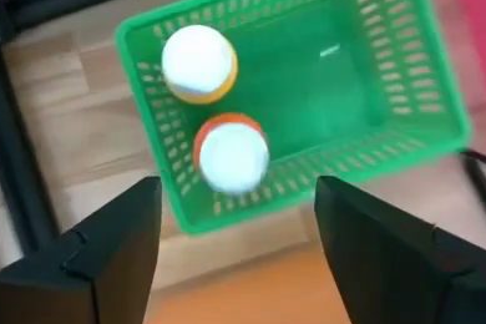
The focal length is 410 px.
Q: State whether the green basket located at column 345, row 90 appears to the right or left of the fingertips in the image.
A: right
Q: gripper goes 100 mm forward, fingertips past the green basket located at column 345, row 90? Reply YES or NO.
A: NO
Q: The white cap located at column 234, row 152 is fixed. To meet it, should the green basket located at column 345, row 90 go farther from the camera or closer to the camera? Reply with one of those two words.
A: closer
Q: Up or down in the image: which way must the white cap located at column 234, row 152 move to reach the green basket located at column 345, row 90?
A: up
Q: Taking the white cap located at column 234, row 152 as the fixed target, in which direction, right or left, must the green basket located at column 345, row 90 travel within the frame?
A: left
